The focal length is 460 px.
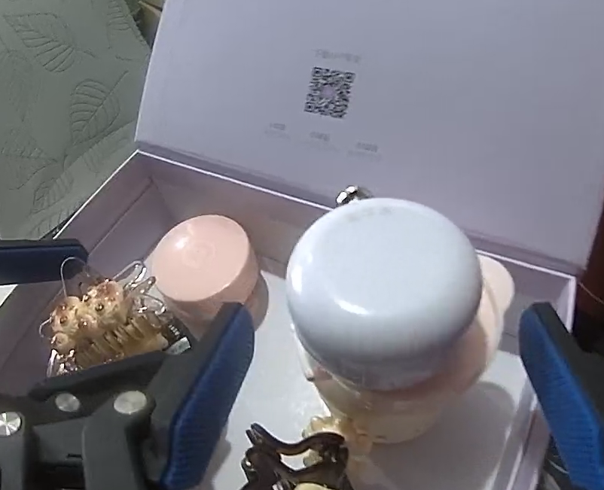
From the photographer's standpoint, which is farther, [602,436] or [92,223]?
[92,223]

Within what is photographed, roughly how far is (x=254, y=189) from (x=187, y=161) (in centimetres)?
4.3

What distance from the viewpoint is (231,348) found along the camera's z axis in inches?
4.28

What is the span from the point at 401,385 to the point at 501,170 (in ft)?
0.28

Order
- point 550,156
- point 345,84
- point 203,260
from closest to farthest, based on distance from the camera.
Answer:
point 550,156 → point 345,84 → point 203,260

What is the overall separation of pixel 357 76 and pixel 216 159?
0.255ft

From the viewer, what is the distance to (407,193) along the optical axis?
17.0cm

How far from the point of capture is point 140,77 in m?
0.80

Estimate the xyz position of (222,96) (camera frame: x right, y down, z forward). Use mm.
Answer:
(-38, -67, 205)

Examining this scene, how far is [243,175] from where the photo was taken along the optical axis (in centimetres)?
20.6

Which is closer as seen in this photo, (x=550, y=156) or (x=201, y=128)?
(x=550, y=156)

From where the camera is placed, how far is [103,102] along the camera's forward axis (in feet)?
2.50

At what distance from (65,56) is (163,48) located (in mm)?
637

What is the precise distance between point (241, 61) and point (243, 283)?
0.10 meters

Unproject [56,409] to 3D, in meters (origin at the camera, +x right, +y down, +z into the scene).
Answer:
(-0.067, 0.045, 0.106)

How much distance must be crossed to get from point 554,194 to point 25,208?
0.81 meters

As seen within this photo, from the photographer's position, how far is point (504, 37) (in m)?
0.14

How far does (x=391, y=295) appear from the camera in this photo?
10.5 cm

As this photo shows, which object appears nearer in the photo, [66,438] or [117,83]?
[66,438]

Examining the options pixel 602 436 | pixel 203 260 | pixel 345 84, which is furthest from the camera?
pixel 203 260

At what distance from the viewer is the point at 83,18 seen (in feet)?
2.31

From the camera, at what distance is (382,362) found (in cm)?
10.5

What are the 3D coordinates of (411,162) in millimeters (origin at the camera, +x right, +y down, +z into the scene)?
(40, -30, 167)
